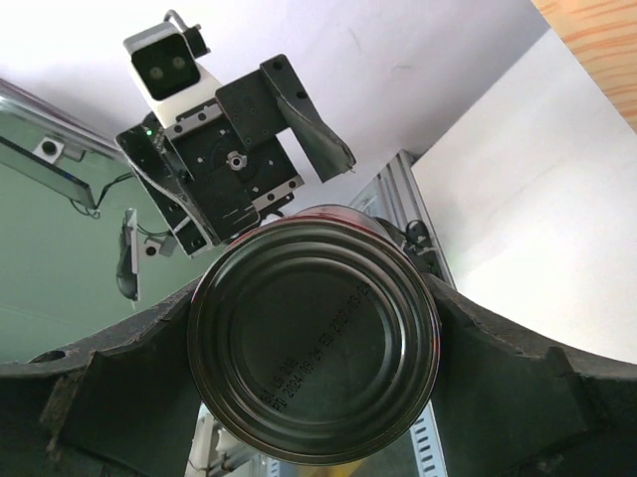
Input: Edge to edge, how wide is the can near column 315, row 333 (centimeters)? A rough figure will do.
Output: 7 cm.
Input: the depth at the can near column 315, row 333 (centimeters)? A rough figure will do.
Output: 11 cm.
